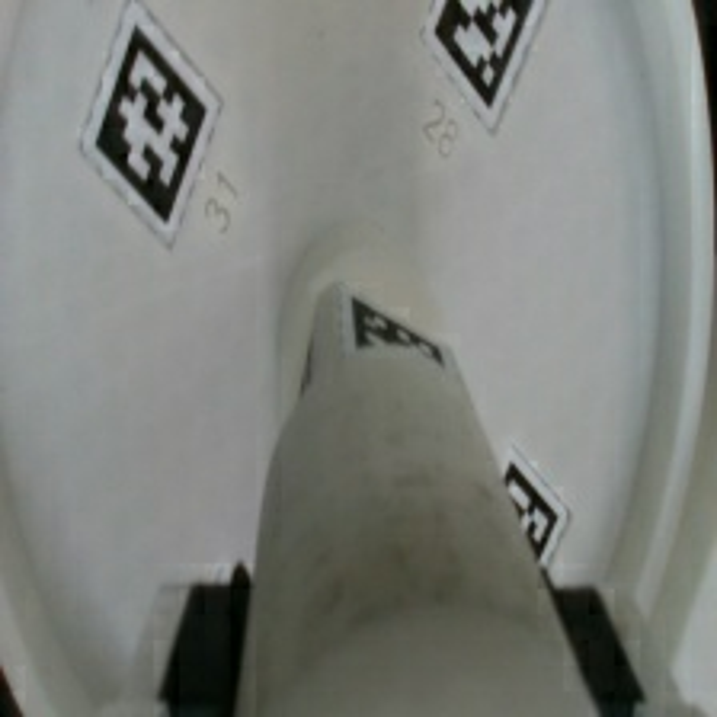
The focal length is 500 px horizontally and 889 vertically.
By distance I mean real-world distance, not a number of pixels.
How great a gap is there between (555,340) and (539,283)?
12 millimetres

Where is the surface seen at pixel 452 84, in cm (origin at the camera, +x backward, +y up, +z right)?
(-13.7, 4.1, 2.4)

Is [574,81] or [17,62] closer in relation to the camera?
[17,62]

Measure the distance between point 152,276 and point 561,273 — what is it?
11.5 cm

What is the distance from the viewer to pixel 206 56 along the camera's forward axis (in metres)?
0.128

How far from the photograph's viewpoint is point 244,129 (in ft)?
0.433

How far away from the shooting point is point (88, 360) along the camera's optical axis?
0.443 ft

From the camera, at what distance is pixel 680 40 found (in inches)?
5.19

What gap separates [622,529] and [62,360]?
0.167m

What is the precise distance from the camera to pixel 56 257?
0.130 metres

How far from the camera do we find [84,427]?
0.137 metres

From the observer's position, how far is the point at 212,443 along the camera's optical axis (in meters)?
0.143

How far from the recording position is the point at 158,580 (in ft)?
0.479

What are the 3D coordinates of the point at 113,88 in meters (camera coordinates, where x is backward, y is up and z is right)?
(-0.126, 0.037, -0.062)

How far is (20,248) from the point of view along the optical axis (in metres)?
0.129

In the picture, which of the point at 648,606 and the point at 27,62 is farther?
the point at 648,606

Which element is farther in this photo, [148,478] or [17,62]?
[148,478]

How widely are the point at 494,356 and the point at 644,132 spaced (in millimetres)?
55

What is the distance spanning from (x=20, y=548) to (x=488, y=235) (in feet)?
0.448

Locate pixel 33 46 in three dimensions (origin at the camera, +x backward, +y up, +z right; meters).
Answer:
(-0.121, 0.041, -0.079)
